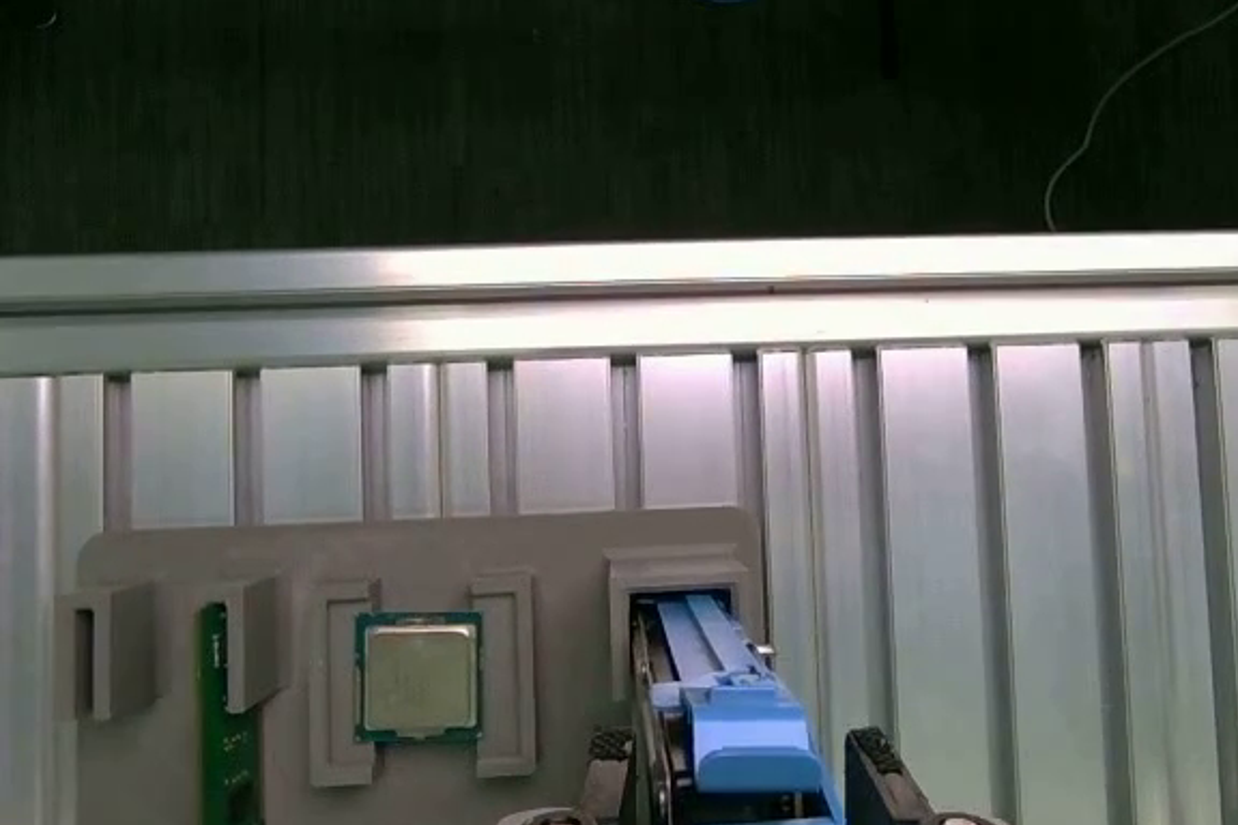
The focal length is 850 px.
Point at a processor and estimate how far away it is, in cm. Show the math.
Location: (420, 677)
Edge pixels: (419, 613), (419, 740)
Span in the image = 740 - 613 = 127 px
True span: about 3.7 cm
Depth = focal length * true span / span in the image = 850 * 3.7 / 127 = 24.8 cm
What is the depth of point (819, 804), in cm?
12.1
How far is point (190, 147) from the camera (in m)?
1.051
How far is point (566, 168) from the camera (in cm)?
108.4
